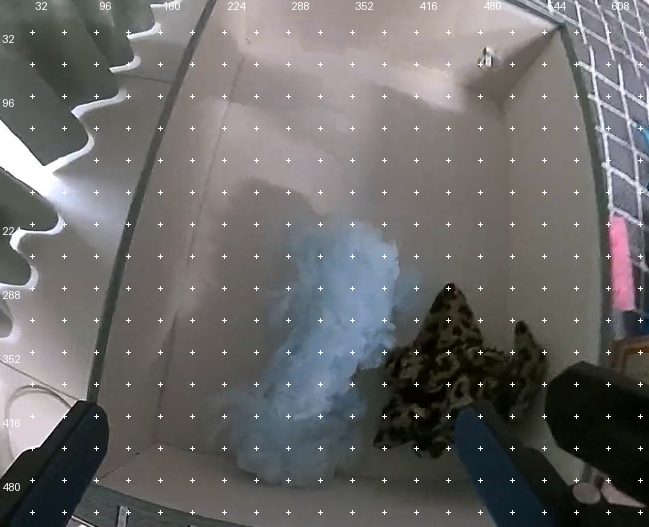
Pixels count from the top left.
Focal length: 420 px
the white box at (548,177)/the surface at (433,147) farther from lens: The surface at (433,147)
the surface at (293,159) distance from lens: 0.248 m
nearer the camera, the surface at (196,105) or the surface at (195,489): The surface at (195,489)
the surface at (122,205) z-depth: 0.783 m
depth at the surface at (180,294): 0.213 m
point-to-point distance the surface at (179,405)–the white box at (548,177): 0.240 m
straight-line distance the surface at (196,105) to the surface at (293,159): 0.079 m
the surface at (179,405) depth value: 0.203 m
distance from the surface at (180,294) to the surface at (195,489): 0.107 m
